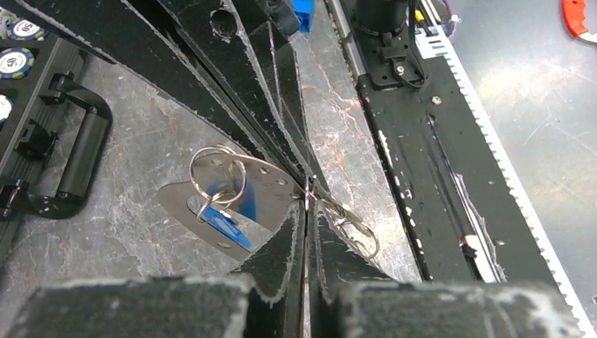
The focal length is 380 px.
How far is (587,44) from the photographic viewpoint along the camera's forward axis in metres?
0.460

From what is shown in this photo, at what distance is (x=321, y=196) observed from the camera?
155mm

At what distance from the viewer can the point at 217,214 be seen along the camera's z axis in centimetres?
16.2

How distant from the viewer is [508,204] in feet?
1.220

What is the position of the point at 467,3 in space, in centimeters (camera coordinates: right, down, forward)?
(22.9, -22.3, 49.3)

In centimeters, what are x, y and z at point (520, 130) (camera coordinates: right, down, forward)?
(24.8, -4.3, 40.9)

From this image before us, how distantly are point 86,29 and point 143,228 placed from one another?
28.7 cm

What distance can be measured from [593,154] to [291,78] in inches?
15.52

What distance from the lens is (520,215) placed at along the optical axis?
0.367 meters

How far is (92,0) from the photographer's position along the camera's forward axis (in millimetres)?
107

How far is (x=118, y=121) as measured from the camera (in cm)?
41.8

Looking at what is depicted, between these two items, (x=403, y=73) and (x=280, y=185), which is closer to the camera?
(x=280, y=185)

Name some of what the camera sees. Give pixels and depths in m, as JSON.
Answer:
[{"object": "flat silver key", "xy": [263, 188], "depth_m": 0.151}]

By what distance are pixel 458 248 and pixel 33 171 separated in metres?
0.412

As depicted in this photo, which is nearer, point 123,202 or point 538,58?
point 123,202

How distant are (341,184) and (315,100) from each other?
0.107 m

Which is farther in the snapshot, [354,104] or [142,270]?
[354,104]

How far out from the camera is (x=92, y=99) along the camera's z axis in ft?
1.297
